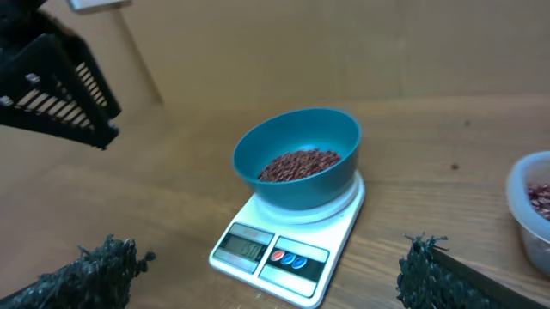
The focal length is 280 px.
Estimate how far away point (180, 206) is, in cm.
48.6
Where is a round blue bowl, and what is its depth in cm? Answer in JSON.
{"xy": [308, 129], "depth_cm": 43.0}
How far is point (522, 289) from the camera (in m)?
0.25
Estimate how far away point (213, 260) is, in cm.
35.0
